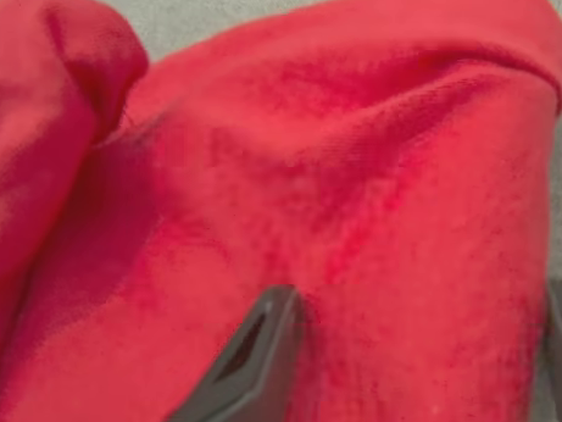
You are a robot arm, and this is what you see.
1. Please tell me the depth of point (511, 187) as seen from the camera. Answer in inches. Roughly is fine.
4 inches
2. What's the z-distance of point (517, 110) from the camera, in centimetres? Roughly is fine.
10 centimetres
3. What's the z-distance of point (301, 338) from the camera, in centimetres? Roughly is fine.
10 centimetres
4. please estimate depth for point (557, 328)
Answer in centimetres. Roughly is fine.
9 centimetres
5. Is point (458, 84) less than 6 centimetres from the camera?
no
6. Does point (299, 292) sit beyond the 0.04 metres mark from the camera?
yes
